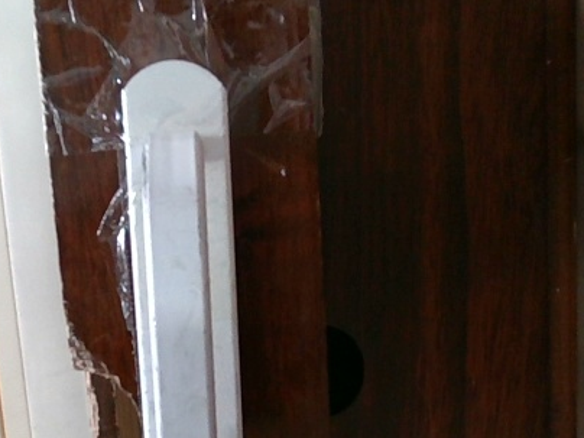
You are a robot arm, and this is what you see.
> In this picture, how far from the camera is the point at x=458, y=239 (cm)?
24.0cm
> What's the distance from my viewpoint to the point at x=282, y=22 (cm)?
16.9cm
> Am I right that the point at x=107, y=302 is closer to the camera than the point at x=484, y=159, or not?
yes
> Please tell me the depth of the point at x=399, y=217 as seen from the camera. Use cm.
23.5cm
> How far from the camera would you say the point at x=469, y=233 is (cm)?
24.0cm
